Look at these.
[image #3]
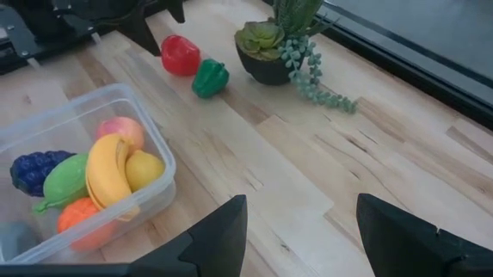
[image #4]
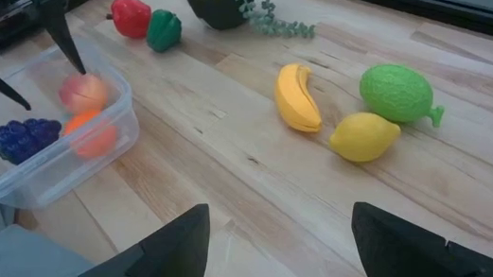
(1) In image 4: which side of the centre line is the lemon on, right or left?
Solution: right
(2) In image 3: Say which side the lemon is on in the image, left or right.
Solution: left
